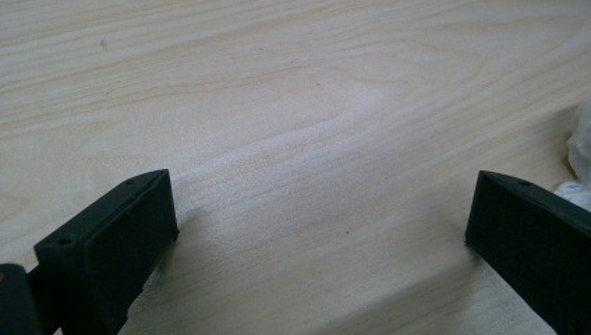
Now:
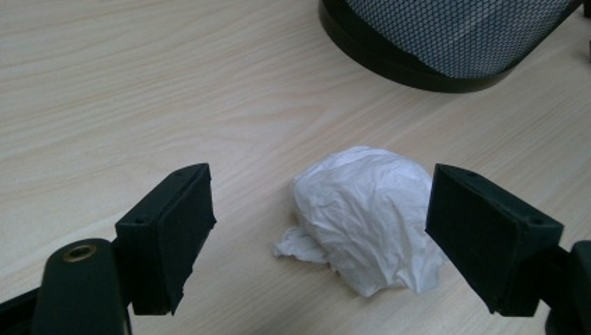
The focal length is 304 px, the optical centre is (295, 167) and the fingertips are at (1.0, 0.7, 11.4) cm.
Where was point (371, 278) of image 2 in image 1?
out of view
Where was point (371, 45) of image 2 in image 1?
out of view
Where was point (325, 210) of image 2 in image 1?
out of view
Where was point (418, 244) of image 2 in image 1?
out of view
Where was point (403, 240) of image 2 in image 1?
out of view
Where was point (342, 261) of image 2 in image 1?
out of view
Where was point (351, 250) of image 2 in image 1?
out of view
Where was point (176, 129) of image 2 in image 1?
[371, 30]
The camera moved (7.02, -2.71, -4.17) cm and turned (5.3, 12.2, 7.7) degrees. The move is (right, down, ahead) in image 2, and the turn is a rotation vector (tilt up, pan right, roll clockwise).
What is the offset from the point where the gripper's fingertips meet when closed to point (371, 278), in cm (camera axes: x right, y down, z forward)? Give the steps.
In image 1: out of view, so can't triangulate
Depth ≈ 13.5 cm
Right of the camera = (x − centre x) × depth / focal length = (371 − 295) × 13.5 / 304 = 3.4 cm
Down from the camera = (y − centre y) × depth / focal length = (278 − 167) × 13.5 / 304 = 4.9 cm
From the fingertips = (right, down, depth) − fingertips = (3.4, 4.9, 13.5) − (1.0, 0.7, 11.4) = (2.4, 4.2, 2.1) cm
Is that point where the fingertips would close? no
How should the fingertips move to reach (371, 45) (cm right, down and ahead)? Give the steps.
In image 1: out of view, so can't triangulate
Depth ≈ 22.8 cm
Right of the camera = (x − centre x) × depth / focal length = (371 − 295) × 22.8 / 304 = 5.7 cm
Down from the camera = (y − centre y) × depth / focal length = (45 − 167) × 22.8 / 304 = -9.2 cm
From the fingertips = (right, down, depth) − fingertips = (5.7, -9.2, 22.8) − (1.0, 0.7, 11.4) = (4.7, -9.9, 11.4) cm
Is that point where the fingertips would close? no
